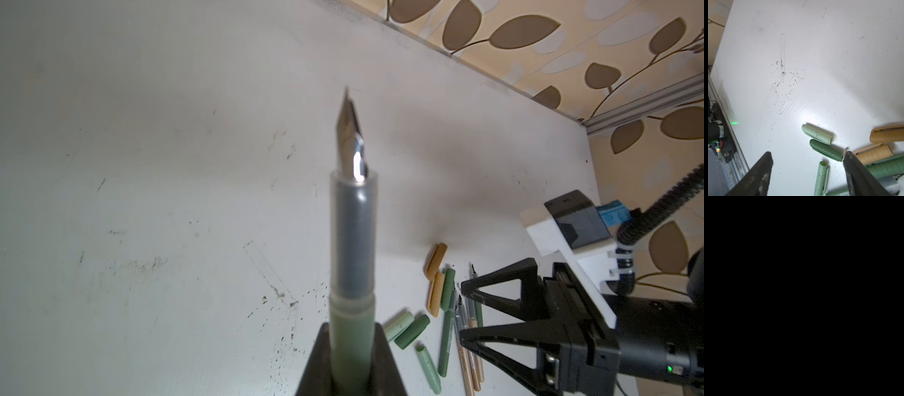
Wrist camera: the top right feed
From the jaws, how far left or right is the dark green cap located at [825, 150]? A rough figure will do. 30 millimetres right.
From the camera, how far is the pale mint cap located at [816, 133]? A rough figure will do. 189 millimetres.
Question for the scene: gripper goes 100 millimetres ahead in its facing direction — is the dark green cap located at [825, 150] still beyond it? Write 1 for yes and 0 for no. 0
